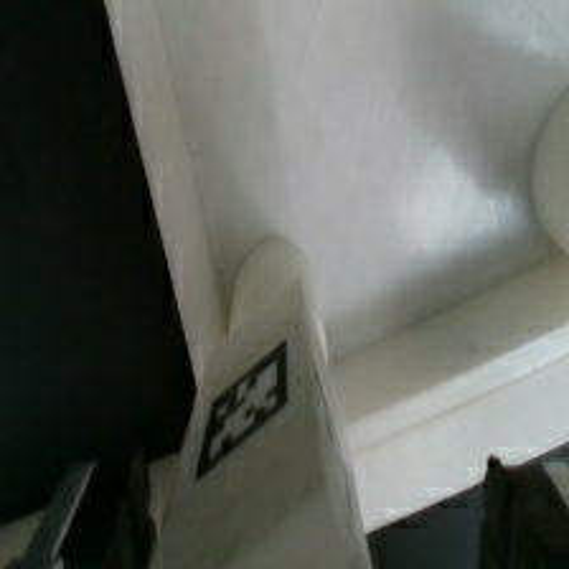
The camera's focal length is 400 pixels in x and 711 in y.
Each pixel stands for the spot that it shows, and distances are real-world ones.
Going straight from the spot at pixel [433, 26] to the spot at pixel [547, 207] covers 5.6 centimeters.
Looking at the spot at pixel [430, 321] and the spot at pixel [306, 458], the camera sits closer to the spot at pixel [306, 458].
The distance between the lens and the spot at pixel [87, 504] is 7.3 centimeters.
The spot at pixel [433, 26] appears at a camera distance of 13.5 centimeters.
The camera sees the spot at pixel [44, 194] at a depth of 14.0 centimeters.
